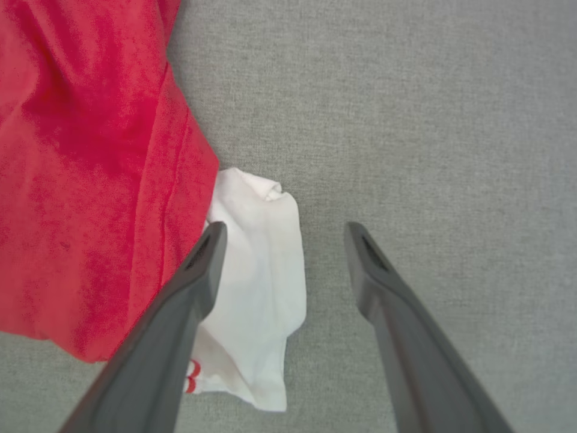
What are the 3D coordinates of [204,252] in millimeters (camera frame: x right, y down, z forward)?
(-26, 11, 91)

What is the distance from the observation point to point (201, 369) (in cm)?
13.6

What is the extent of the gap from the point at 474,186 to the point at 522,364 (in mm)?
112

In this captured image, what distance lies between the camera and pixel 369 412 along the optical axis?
0.16 m

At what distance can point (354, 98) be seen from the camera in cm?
16.8

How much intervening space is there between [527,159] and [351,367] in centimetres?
16.5

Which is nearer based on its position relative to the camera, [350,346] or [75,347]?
[75,347]

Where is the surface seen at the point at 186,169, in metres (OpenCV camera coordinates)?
(-0.049, -0.022, 0.138)

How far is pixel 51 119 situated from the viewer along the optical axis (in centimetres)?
14.0

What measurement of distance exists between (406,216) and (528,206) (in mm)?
81

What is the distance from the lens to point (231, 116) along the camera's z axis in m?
0.16

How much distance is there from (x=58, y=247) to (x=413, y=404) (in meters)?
0.16

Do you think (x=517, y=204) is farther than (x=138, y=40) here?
Yes

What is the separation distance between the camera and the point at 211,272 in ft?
0.29

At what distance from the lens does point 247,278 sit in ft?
0.46

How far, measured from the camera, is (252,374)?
0.465 feet

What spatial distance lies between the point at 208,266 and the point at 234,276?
52 millimetres

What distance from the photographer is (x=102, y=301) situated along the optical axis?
0.14 m

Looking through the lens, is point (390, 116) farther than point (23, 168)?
Yes

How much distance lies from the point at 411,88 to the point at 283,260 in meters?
0.13

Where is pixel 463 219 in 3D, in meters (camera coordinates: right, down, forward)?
(0.101, 0.002, 0.170)
